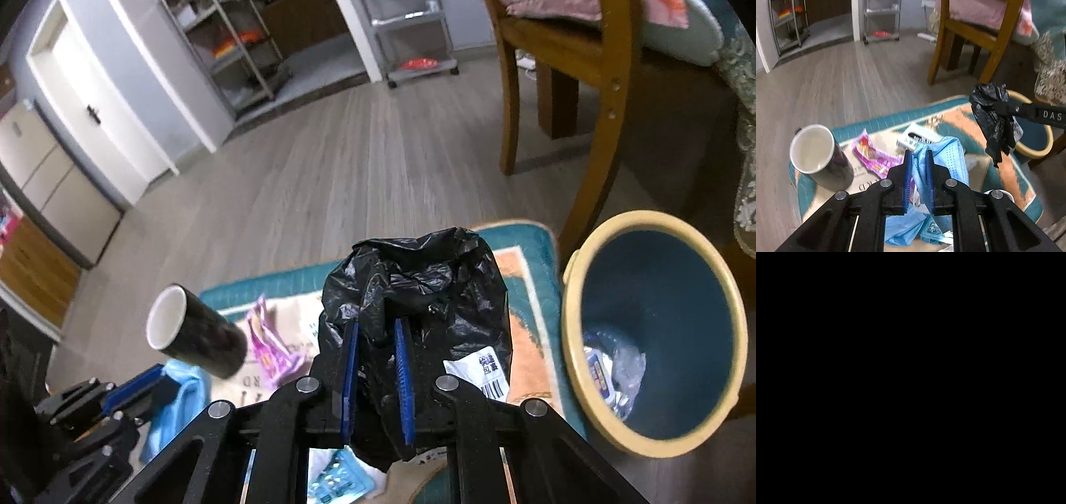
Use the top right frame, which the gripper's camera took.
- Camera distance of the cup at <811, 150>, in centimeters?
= 20.7
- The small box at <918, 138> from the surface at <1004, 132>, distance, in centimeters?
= 16.9
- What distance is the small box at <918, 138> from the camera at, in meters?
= 0.297
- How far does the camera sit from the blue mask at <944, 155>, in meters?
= 0.125
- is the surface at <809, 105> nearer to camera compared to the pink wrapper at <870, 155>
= No
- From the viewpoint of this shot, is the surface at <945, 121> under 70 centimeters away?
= Yes
